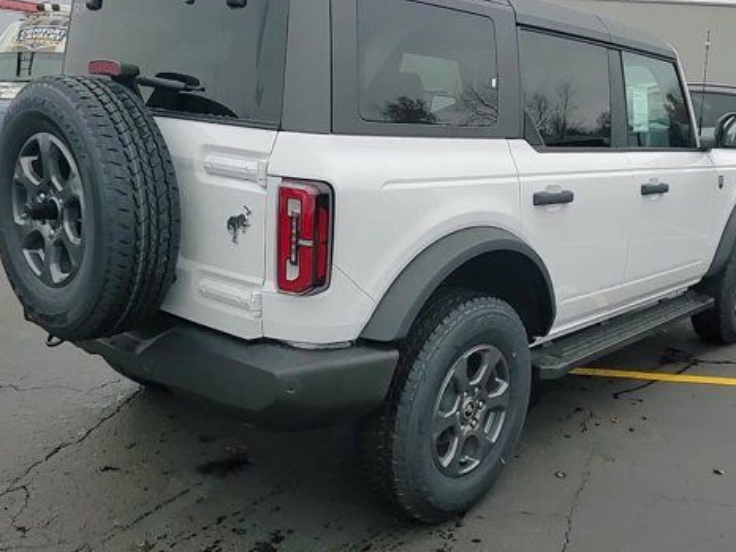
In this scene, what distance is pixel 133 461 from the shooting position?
3444mm

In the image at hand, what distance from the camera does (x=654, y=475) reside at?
3313 mm

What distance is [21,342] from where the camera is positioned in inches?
195

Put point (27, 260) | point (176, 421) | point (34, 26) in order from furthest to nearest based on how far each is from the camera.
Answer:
point (34, 26), point (176, 421), point (27, 260)

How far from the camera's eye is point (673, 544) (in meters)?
2.80

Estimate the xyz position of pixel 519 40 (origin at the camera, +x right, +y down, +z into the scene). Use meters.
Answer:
(0.65, -1.00, 3.11)

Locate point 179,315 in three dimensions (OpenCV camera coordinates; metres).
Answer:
(-0.66, 0.14, 2.71)

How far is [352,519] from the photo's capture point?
2.99 meters

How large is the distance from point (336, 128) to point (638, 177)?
194cm

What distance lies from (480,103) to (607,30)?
1.18 metres

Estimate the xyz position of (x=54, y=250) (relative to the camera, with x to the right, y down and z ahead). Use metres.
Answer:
(-1.09, -0.09, 2.69)

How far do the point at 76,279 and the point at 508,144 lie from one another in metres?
1.69

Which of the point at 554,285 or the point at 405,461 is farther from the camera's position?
the point at 554,285

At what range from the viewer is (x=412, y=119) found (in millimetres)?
2661

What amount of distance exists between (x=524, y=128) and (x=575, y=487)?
1.55 meters

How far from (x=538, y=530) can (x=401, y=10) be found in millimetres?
2026

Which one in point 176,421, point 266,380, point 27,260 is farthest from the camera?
point 176,421

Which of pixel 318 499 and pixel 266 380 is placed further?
pixel 318 499

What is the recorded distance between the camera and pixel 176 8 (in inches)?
109

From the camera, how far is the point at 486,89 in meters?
2.96

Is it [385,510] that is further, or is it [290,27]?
[385,510]

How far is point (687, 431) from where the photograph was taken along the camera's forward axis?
375 centimetres

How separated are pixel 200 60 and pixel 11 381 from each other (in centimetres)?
254
